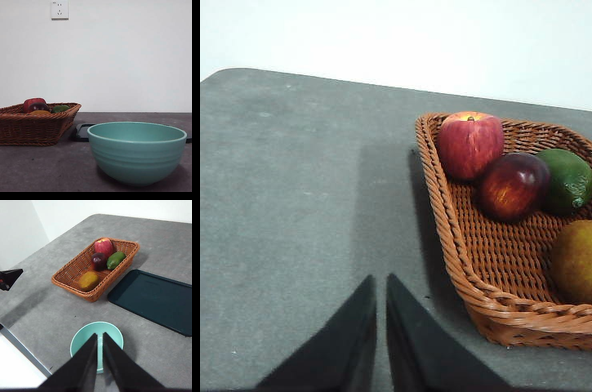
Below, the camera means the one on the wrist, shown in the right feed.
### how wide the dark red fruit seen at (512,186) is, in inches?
2

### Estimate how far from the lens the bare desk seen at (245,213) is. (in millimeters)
330

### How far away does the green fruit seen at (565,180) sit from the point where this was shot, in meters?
0.34

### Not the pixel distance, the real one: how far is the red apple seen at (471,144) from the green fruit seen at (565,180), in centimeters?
9

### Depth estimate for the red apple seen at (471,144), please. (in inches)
14

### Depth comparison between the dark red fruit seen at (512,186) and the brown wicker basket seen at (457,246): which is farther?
dark red fruit

